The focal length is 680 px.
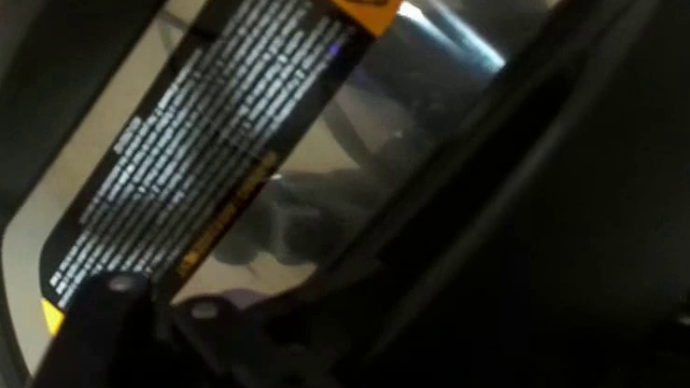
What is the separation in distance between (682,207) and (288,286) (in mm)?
68

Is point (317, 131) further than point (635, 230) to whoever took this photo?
Yes

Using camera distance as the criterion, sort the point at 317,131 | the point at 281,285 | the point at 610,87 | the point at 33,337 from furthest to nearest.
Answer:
the point at 33,337 > the point at 317,131 > the point at 281,285 > the point at 610,87

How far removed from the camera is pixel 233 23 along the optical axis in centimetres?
15.2

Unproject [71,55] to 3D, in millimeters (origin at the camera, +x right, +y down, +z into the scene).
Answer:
(-67, -34, 160)

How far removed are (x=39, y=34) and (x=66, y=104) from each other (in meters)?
0.018

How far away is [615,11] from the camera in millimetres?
114

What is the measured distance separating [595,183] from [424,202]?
0.091ft

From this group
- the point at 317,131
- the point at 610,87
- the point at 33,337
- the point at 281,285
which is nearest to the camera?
the point at 610,87

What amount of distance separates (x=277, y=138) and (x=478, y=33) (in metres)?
0.049

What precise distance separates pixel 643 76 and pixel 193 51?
0.092 meters

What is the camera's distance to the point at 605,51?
0.112 m

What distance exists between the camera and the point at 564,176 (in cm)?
11.3

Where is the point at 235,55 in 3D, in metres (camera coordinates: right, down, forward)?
(-0.025, -0.031, 0.153)

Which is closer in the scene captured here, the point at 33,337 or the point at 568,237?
the point at 568,237

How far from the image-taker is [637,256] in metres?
0.116

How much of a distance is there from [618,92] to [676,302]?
0.036m

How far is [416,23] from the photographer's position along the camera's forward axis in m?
0.147

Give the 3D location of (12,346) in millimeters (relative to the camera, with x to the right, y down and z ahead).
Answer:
(-97, 45, 190)

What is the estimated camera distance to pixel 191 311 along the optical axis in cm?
11.7

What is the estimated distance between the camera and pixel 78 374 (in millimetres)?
98

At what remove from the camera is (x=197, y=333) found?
11.2 centimetres

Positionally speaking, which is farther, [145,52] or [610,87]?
[145,52]
